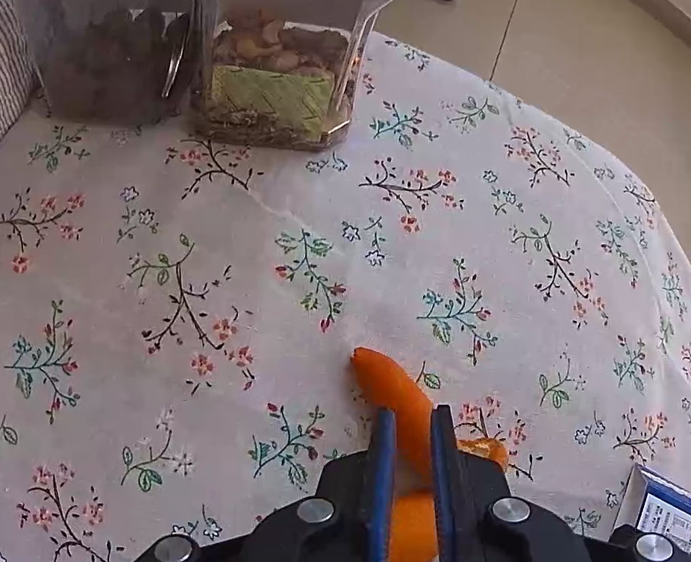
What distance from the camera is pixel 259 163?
0.255 meters

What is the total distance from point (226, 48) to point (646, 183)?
836mm

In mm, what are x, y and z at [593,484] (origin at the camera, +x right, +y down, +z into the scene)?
(140, 117, 218)

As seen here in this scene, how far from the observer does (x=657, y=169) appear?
769 millimetres

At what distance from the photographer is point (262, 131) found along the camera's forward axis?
0.818 feet

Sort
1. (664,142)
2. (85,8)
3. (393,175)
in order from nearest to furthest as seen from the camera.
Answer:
(85,8) → (393,175) → (664,142)

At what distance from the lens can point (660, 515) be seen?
19.5 cm

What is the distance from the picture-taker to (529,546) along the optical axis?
0.059 m

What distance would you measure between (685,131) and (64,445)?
1.268m

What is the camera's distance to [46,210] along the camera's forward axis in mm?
218

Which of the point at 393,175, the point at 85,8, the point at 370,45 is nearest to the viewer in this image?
the point at 85,8

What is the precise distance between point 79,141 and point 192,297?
13.0 centimetres

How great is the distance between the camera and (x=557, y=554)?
56mm

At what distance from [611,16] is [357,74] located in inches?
48.10

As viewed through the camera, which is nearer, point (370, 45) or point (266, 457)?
point (266, 457)

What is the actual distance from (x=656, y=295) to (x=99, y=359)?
1.190ft

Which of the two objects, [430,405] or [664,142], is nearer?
[430,405]

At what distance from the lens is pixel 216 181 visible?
9.64 inches

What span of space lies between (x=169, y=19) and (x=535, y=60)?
32.26 inches

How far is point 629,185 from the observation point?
0.322m

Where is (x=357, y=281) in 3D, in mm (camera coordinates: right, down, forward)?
(6, 0, 238)

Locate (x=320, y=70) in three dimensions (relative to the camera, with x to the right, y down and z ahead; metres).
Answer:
(-0.016, -0.110, 0.224)

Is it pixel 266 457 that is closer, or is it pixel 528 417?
pixel 266 457
